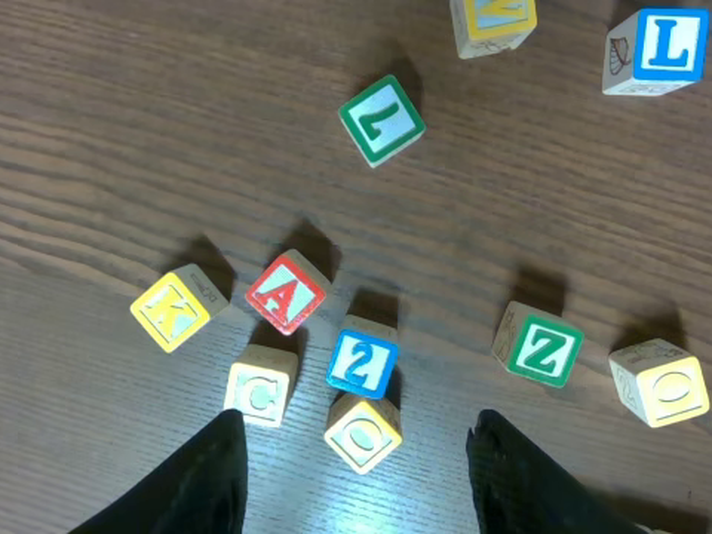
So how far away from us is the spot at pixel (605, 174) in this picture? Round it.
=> Approx. 25 cm
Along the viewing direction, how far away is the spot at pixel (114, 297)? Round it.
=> Approx. 27 cm
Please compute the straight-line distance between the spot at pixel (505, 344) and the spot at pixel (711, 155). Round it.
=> Approx. 14 cm
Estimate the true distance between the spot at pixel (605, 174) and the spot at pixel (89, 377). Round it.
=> Approx. 30 cm
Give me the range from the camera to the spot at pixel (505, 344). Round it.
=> Approx. 24 cm
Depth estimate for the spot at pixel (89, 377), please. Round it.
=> Approx. 27 cm
